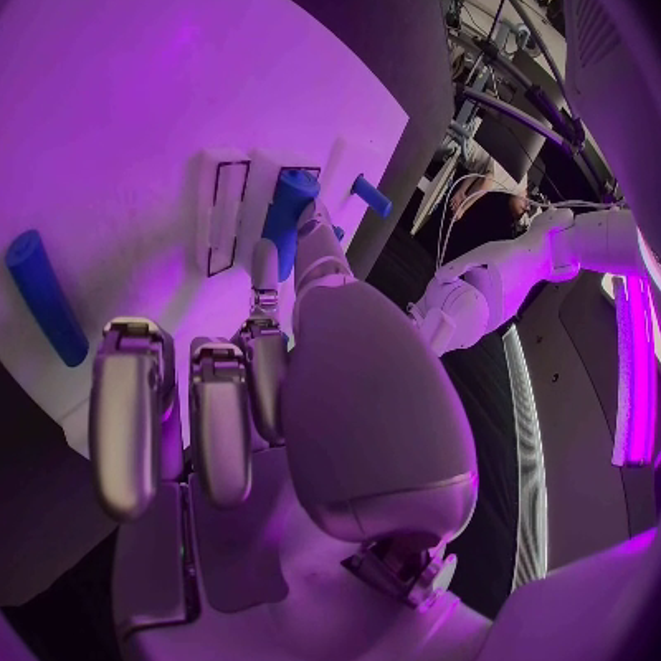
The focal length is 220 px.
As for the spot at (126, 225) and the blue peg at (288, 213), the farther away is the blue peg at (288, 213).
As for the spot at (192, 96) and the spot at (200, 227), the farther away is the spot at (200, 227).
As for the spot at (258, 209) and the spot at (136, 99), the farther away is the spot at (258, 209).
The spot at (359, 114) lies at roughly 14.7 cm from the camera.
